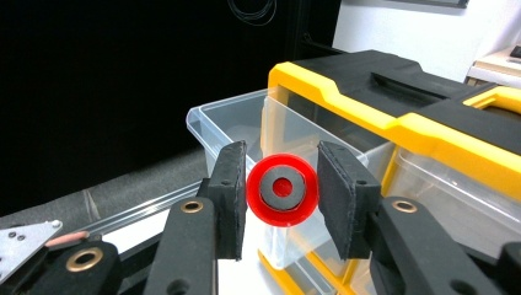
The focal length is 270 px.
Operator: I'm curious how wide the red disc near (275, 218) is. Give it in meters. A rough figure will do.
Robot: 0.02
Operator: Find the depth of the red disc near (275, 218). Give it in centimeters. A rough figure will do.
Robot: 9
